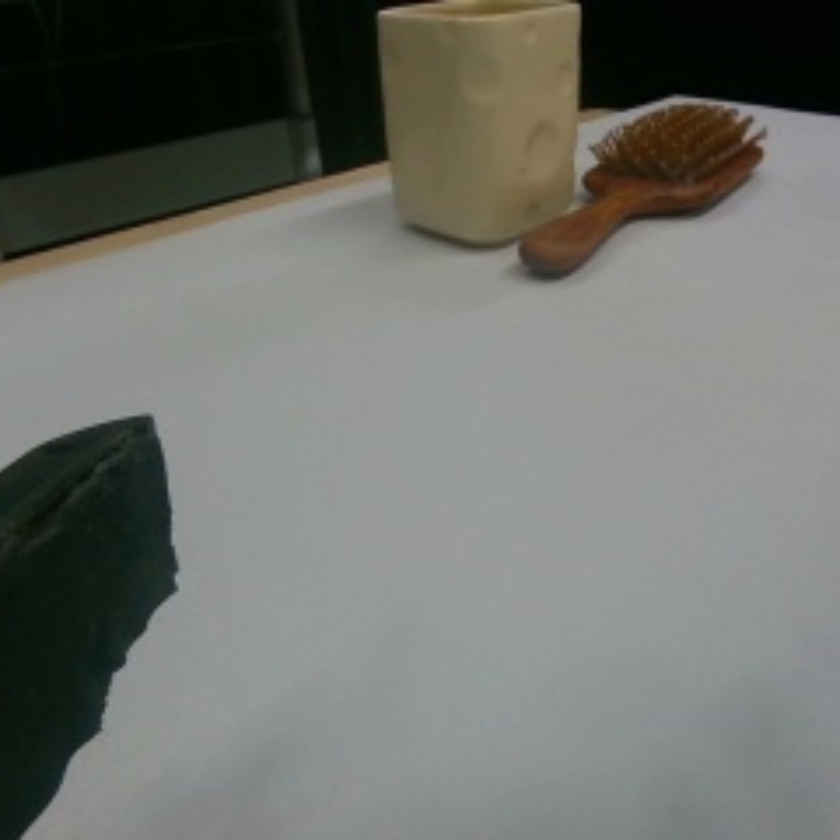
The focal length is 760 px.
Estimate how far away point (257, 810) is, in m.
0.152
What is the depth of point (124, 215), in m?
1.674
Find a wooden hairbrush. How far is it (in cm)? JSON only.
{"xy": [684, 155], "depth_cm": 43.7}
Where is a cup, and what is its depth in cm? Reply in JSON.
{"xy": [477, 54], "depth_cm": 34.6}
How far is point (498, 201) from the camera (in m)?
0.386
